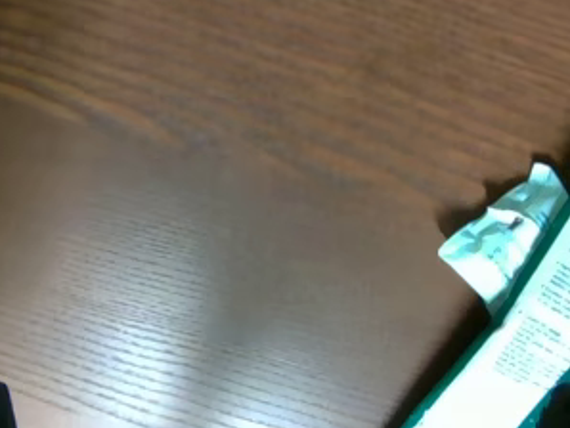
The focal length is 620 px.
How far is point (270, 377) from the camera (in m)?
0.394
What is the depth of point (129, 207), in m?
0.376
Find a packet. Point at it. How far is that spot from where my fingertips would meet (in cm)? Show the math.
Where the fingertips would meet: at (264, 417), depth ≈ 9.5 cm
Packet: at (486, 251), depth ≈ 36.0 cm
Ahead = object depth - fingertip depth = 36.0 - 9.5 = 26.5 cm
Right of the fingertips ≈ 12.6 cm
Down from the fingertips ≈ -0.3 cm
Distance = √(ahead² + right² + down²) = √(26.5² + 12.6² + (-0.3)²) = 29.3 cm
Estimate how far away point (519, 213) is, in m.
0.358
